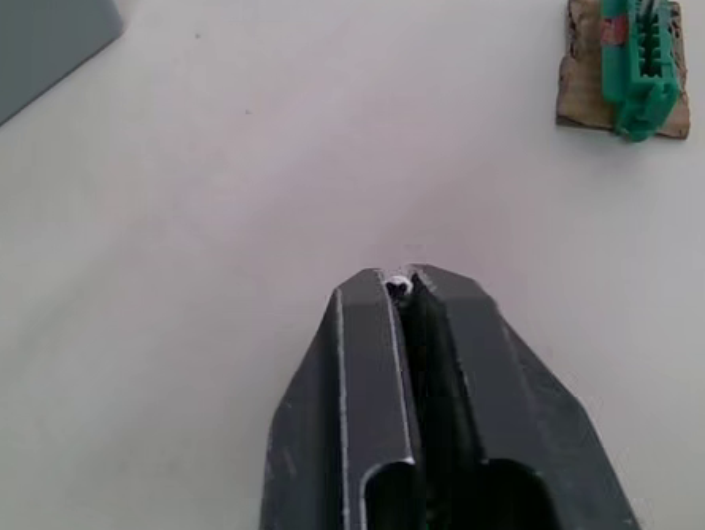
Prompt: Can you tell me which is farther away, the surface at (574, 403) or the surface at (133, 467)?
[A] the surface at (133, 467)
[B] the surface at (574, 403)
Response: A

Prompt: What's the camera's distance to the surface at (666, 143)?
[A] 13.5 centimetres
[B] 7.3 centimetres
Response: A

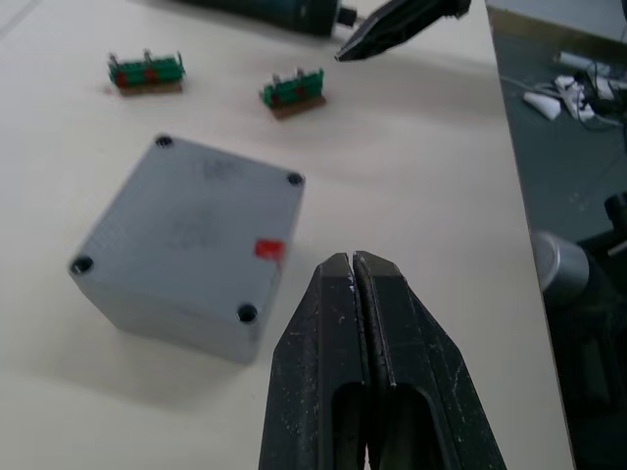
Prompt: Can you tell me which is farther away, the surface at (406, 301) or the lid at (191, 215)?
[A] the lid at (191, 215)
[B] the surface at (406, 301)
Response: A

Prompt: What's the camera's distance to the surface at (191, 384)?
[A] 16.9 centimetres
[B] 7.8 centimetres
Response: A

